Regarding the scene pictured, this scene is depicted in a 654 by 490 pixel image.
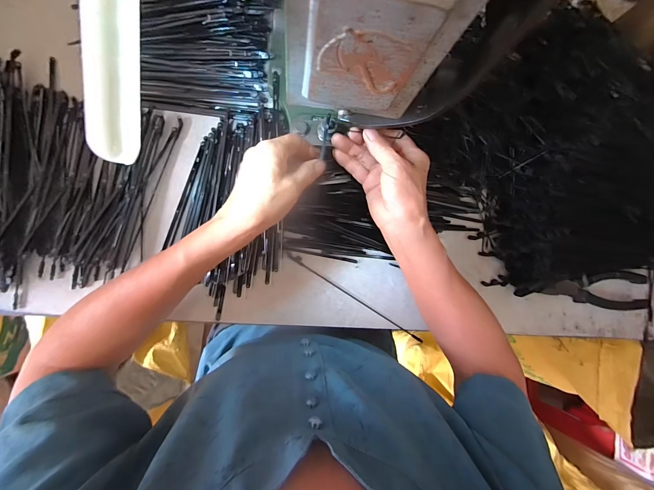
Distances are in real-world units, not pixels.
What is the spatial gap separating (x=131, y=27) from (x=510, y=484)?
0.350 m

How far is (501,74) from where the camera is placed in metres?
0.320

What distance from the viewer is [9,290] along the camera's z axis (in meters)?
0.304

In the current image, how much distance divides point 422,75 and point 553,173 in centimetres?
27.1

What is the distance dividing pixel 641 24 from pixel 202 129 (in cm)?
54.0

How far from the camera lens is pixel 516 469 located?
21.2 centimetres

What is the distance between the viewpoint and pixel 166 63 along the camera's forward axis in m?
0.335

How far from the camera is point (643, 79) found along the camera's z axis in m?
0.315

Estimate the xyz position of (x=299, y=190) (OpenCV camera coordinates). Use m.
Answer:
(-0.025, -0.049, 0.261)

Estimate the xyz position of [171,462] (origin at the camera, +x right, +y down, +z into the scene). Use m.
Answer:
(-0.104, 0.145, 0.195)

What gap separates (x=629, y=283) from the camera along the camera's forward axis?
39.8 cm

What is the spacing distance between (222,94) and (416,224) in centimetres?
27.7

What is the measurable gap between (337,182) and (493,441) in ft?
0.949

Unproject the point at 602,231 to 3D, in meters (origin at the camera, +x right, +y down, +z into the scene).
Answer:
(0.343, -0.017, 0.362)

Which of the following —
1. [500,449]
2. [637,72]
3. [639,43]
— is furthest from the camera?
[639,43]

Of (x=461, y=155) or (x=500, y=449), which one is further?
(x=461, y=155)

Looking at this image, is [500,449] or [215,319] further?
[215,319]

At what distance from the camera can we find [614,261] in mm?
377

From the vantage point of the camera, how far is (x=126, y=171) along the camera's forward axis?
1.080 feet

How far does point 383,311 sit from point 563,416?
2.826 ft

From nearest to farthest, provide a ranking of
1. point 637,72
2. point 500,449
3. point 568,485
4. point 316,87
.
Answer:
point 316,87
point 500,449
point 637,72
point 568,485

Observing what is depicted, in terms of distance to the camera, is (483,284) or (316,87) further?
(483,284)

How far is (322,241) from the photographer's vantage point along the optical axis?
0.358 m
